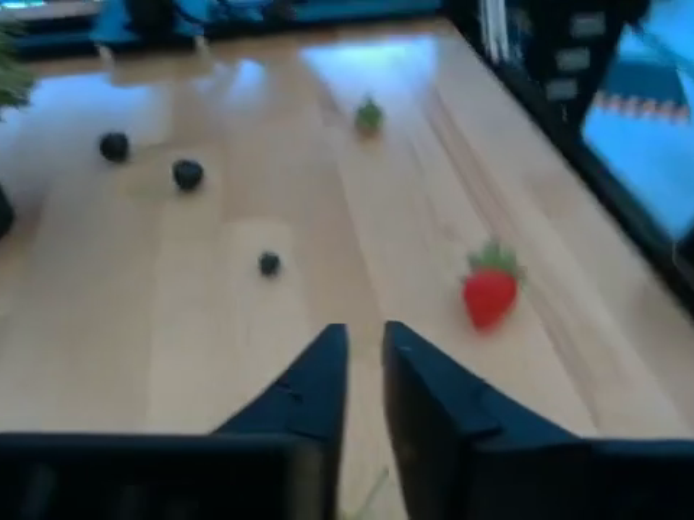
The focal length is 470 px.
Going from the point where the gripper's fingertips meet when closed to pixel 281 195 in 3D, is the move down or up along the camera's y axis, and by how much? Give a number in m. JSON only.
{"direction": "up", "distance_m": 0.071}

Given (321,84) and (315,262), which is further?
(321,84)

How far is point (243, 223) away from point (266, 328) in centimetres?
9.6

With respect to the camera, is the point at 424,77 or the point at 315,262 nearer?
the point at 315,262

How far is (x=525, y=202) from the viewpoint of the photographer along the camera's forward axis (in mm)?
361

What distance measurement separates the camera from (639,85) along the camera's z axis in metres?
2.07

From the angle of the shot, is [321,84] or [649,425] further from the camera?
[321,84]

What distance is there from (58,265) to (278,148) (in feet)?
0.65

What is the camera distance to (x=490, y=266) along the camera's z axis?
11.65 inches

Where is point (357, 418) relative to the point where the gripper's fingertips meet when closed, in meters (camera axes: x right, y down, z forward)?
(0.001, 0.064, 0.138)

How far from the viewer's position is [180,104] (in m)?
0.45

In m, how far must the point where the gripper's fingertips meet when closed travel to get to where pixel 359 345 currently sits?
0.17

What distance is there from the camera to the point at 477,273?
289mm

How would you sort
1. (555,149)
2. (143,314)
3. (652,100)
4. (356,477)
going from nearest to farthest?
(356,477), (143,314), (555,149), (652,100)

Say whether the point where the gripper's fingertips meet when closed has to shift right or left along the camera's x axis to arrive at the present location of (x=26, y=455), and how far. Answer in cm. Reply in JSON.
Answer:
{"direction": "left", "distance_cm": 2.8}

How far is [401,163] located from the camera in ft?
1.29

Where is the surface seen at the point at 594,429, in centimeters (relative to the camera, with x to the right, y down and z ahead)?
(12.8, 8.8, 24.6)

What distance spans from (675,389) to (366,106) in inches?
12.09

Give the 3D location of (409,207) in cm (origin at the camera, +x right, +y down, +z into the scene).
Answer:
(4.7, -4.0, 35.8)

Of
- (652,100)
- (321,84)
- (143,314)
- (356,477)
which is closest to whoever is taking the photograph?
(356,477)

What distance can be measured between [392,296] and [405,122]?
0.665 ft

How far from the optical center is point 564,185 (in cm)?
37.6

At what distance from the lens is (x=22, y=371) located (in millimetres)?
262

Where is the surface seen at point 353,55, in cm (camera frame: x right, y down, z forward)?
(0.6, -22.7, 52.2)

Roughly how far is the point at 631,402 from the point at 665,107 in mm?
2156

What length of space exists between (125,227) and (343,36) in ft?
1.17

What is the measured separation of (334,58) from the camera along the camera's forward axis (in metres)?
0.52
